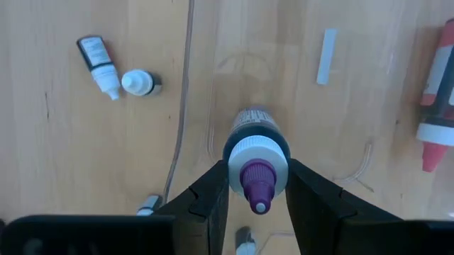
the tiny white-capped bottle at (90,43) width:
1.7 cm.
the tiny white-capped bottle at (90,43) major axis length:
4.9 cm.
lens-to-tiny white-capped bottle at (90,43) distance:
16.6 cm.
